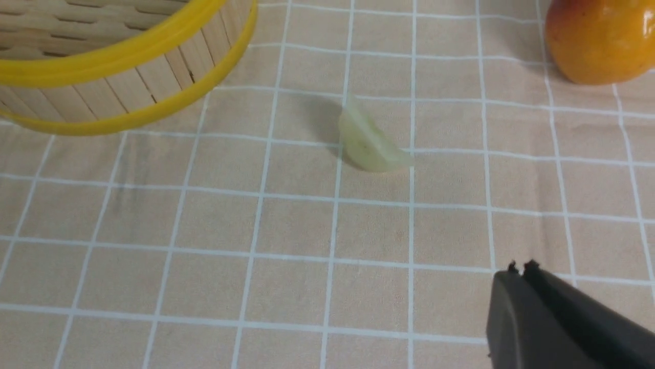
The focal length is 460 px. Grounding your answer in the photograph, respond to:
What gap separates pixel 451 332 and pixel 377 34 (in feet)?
0.746

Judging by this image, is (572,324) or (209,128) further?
(209,128)

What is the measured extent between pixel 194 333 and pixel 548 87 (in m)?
0.293

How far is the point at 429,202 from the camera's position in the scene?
30.2 centimetres

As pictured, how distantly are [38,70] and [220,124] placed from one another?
0.109 meters

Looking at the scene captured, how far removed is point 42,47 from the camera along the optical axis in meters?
0.315

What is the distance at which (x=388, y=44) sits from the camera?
357 mm

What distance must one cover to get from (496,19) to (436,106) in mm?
98

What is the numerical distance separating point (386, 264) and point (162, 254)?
138mm

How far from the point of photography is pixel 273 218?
0.297m

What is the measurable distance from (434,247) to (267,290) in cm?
10.6

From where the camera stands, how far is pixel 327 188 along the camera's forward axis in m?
0.307

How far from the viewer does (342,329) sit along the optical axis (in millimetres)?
269

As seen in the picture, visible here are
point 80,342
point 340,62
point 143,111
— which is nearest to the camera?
point 80,342

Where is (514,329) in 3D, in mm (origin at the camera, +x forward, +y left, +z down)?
(87, -33, 25)

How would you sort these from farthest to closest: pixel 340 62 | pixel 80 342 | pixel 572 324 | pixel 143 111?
pixel 340 62, pixel 143 111, pixel 80 342, pixel 572 324

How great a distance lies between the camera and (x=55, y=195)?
303 millimetres

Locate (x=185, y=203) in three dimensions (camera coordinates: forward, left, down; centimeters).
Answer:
(30.1, 9.8, 0.6)

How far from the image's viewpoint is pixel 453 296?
0.277 m

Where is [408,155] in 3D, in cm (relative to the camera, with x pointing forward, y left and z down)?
(31.5, -4.8, -2.6)

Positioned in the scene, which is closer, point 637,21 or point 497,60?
point 637,21

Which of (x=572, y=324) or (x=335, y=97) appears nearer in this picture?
(x=572, y=324)

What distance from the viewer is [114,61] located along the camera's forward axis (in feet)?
0.889
